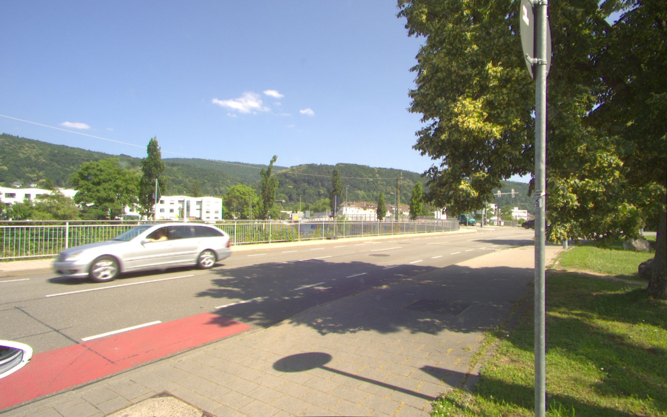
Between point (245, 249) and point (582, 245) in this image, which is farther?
point (245, 249)

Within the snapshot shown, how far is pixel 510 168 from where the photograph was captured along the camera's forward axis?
3.78 metres

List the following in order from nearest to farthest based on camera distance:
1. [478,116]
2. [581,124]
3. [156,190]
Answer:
[478,116] → [581,124] → [156,190]

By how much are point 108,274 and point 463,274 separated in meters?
9.58

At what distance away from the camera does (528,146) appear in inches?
165

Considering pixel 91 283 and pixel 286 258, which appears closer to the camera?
pixel 91 283

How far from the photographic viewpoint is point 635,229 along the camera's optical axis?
3341mm

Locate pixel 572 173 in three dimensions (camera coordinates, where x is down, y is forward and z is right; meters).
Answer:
(-0.49, 4.18, 2.93)

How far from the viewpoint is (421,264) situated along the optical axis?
39.2 feet

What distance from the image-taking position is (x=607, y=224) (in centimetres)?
363

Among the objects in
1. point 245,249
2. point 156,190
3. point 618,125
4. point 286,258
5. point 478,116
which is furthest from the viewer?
point 245,249

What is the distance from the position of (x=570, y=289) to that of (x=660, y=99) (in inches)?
147

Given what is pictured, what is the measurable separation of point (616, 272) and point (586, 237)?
7064 millimetres

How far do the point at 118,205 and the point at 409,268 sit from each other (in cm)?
8664

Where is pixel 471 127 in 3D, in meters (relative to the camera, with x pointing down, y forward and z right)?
(-0.85, 3.45, 1.39)

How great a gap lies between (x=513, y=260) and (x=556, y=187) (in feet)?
30.2

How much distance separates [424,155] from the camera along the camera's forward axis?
430 cm

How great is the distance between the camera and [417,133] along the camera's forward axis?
185 inches

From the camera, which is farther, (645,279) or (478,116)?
(645,279)

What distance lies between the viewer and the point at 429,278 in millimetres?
8450

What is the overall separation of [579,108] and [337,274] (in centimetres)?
672

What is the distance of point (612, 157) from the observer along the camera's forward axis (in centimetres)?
382

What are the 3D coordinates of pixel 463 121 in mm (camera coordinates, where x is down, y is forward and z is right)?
(-1068, 4038, 1540)
